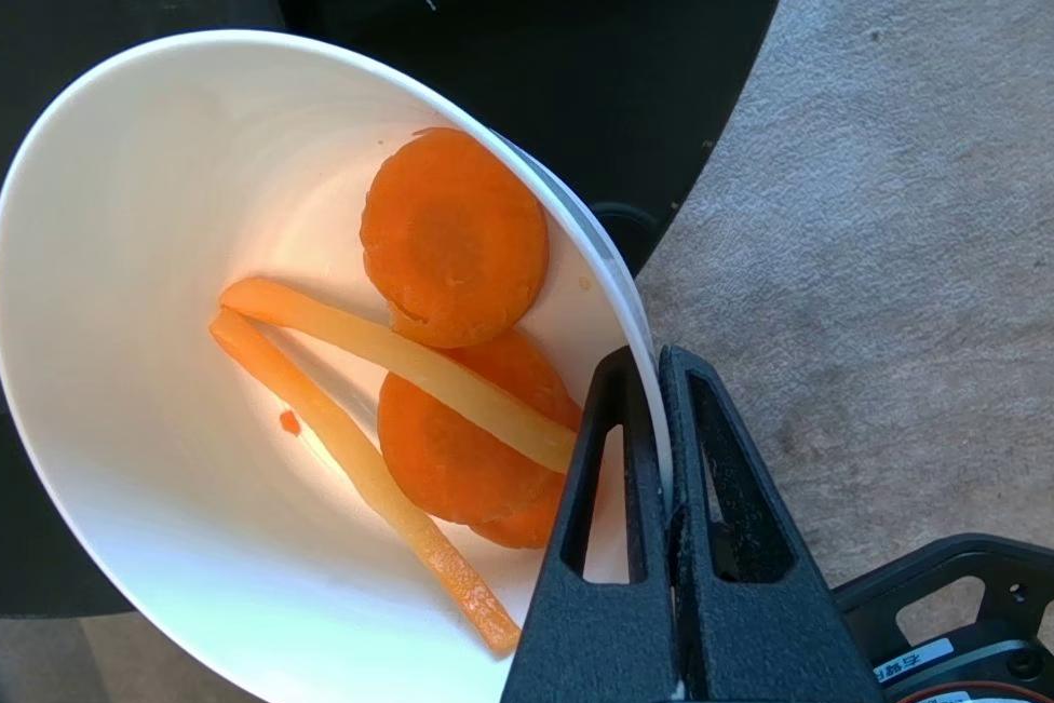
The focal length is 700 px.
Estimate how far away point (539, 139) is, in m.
0.31
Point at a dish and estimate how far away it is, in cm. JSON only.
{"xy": [121, 323], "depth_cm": 13.2}
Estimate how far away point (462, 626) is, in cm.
15.3
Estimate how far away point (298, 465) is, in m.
0.16
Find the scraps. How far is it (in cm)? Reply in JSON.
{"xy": [455, 238], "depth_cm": 13.0}
